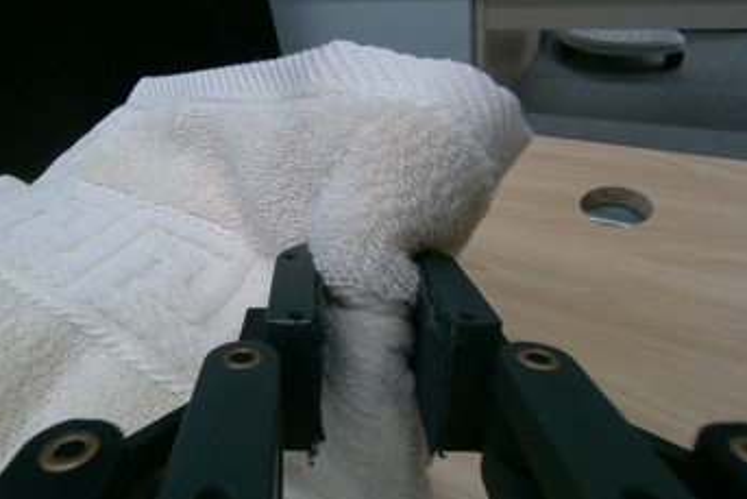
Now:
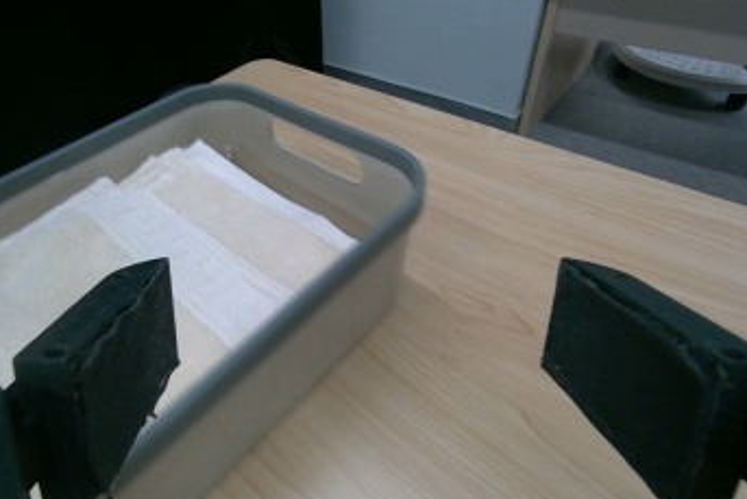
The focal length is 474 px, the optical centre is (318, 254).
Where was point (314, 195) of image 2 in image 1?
hidden
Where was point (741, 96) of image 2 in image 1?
[677, 55]
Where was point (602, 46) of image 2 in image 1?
[546, 34]
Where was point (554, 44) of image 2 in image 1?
[490, 39]
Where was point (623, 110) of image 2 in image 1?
[572, 85]
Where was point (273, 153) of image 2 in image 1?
hidden
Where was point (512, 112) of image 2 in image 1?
hidden
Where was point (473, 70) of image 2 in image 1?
hidden
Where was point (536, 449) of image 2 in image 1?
hidden
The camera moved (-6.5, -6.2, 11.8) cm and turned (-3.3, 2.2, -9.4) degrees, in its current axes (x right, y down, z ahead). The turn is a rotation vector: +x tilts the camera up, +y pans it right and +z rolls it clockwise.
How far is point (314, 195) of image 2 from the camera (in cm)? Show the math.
Match in image 1: hidden, so can't triangulate
Depth ≈ 32.1 cm
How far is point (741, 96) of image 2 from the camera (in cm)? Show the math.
Match in image 1: (677, 55)
Lens distortion: small
Corrected for the turn = (677, 55) rotated by (3.3, -2.2, 9.4) degrees = (686, 89)
Parallax in x = 686 - 741 = -55 px
Pixels from centre = 686 - 318 = 368 px
Depth = (focal length · move right - pixels from centre · move ahead) / parallax = (474 · (-6.5) - 368 · 11.8) / (-55) = (-3081 - 4342.4) / (-55) = -7423.4 / (-55) = 135.0 cm
